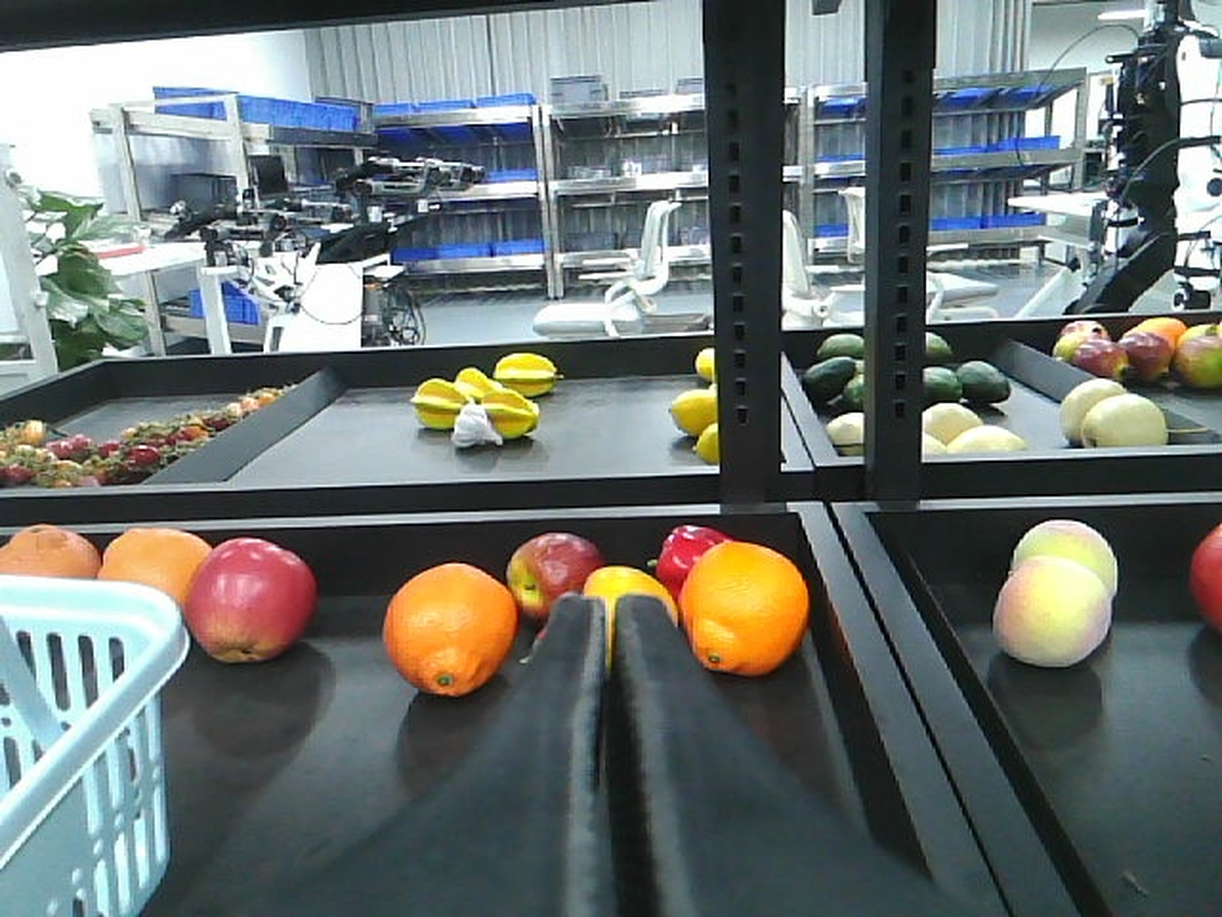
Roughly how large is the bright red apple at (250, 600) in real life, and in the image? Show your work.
Real span ≈ 9.2 cm
Opposite edges: (222, 659), (278, 546)
Span in the image = √((278 − 222)² + (659 − 546)²) = 126 px
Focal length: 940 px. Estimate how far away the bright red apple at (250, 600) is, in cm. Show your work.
Depth = focal length × real span / span in the image = 940 × 9.2 / 126 = 68.6 cm
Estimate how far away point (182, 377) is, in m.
1.652
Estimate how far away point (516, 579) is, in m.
0.756
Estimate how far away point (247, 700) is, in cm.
69.7
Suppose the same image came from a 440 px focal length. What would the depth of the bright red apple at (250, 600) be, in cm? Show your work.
Depth = focal length × real span / span in the image = 440 × 9.2 / 126 = 32.1 cm
